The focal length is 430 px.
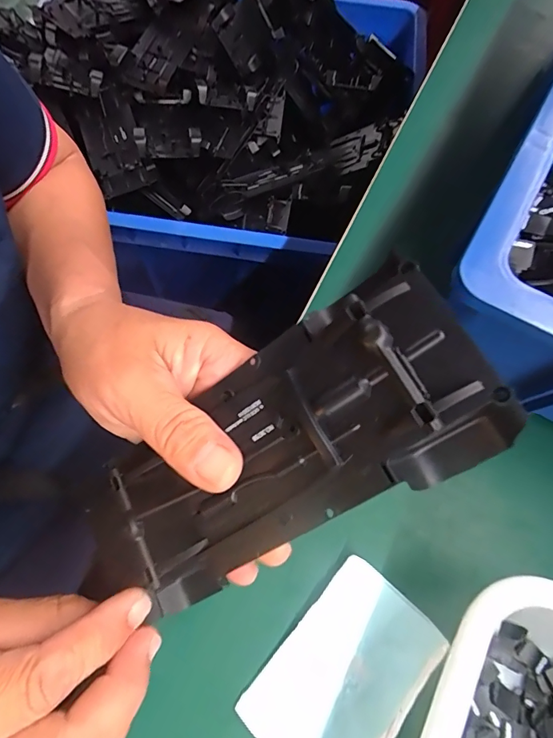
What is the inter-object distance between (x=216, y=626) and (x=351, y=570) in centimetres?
7.9

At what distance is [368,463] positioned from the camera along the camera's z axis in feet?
0.489

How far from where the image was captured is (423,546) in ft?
0.871

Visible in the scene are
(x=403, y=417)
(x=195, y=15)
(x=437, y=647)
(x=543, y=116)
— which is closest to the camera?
(x=403, y=417)

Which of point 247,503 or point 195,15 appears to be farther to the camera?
point 195,15

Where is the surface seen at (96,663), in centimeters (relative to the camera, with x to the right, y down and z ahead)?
(-6.6, 10.8, 16.0)

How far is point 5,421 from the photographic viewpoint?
0.967 ft

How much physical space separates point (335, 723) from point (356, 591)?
0.064 metres

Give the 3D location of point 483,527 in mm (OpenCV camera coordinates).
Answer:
(126, 96, 271)

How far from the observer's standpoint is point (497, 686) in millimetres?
238

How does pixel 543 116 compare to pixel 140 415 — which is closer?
pixel 140 415

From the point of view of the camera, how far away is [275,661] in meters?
0.237

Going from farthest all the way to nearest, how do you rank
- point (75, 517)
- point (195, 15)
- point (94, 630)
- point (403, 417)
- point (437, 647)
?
point (195, 15) → point (75, 517) → point (437, 647) → point (94, 630) → point (403, 417)

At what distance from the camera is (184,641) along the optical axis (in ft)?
0.763

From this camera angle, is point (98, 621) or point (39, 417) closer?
point (98, 621)

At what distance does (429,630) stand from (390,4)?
0.789m

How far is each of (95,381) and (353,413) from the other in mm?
102

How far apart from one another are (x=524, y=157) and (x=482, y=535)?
0.214 m

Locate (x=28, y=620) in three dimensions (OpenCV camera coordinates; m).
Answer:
(-0.099, 0.100, 0.172)

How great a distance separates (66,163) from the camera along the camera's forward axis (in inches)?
11.85

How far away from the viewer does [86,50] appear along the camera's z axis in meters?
0.560

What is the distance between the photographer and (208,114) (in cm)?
57.4

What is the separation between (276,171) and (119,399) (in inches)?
19.92
